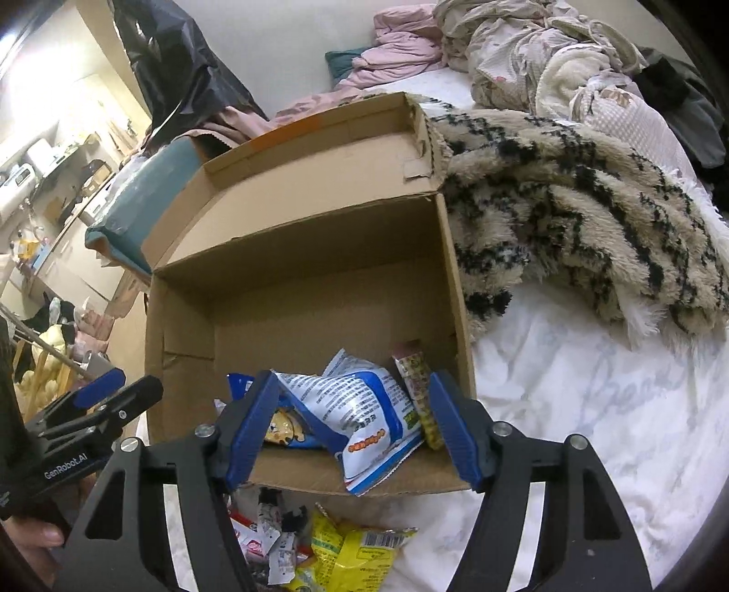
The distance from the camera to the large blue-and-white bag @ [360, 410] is 16.5 cm.
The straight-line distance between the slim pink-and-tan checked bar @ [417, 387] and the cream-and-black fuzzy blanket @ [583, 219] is 19.8 cm.
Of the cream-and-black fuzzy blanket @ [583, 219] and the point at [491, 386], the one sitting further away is the point at [491, 386].
